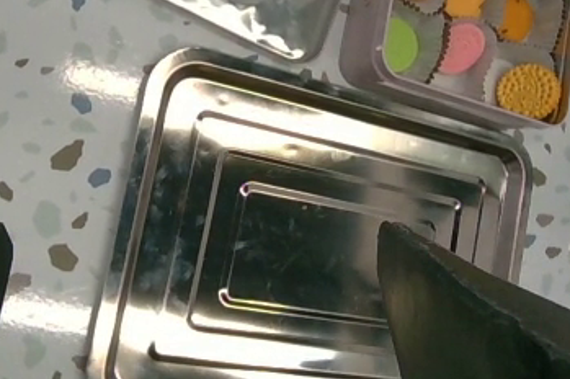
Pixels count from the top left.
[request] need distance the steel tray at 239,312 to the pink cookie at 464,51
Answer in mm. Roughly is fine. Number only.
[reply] 270
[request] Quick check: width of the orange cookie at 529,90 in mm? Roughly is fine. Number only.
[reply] 48
